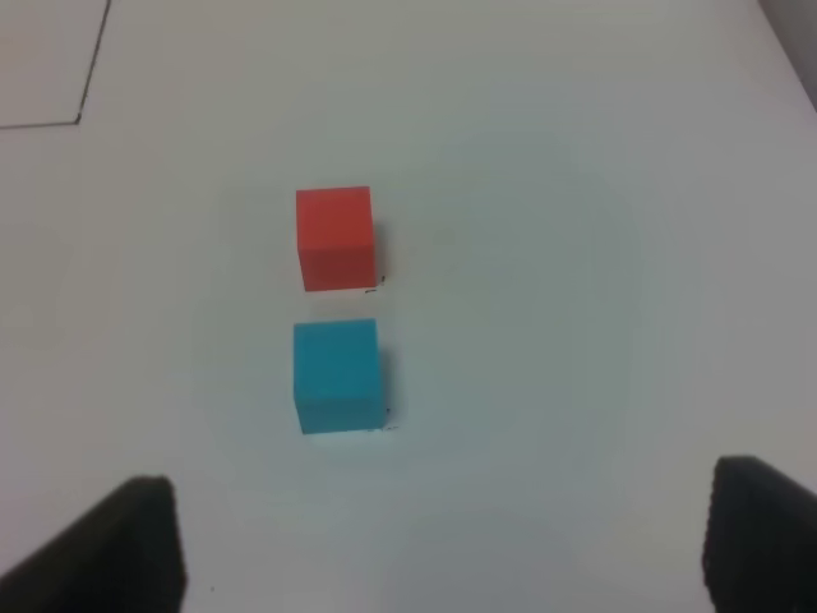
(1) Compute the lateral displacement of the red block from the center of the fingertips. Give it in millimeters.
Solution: Left: 40 millimetres
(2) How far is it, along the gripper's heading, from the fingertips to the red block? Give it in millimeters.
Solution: 287 millimetres
